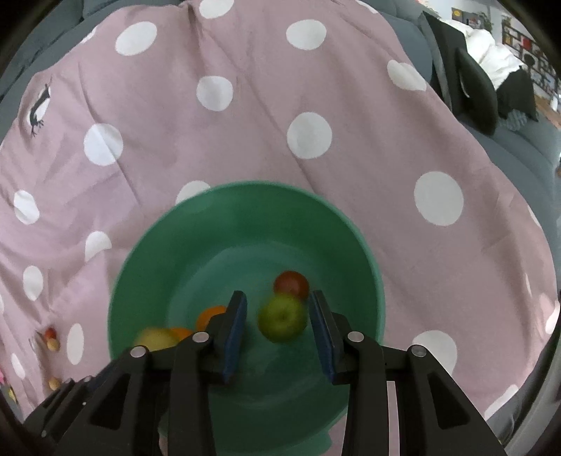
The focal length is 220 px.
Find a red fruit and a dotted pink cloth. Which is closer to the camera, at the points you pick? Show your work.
Red fruit: pixel (291, 282), depth: about 17.8 cm
Dotted pink cloth: pixel (170, 103), depth: about 24.8 cm
Comparison: 17.8 < 24.8
Answer: red fruit
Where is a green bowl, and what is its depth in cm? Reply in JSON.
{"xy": [232, 236], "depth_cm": 21.9}
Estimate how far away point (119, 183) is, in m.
0.26
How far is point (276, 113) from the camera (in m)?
0.28
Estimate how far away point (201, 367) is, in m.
0.06
